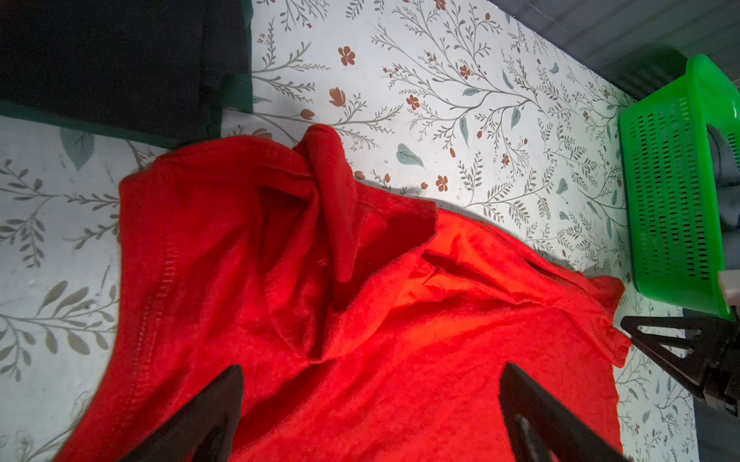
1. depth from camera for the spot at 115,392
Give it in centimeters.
roughly 14.4 centimeters
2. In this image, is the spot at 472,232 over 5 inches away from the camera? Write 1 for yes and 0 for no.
1
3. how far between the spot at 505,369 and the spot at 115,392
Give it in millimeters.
roughly 200 millimeters
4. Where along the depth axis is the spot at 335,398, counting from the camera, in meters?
roughly 0.198 meters
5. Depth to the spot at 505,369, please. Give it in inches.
roughly 3.6 inches
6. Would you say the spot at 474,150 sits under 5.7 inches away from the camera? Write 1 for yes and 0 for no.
0
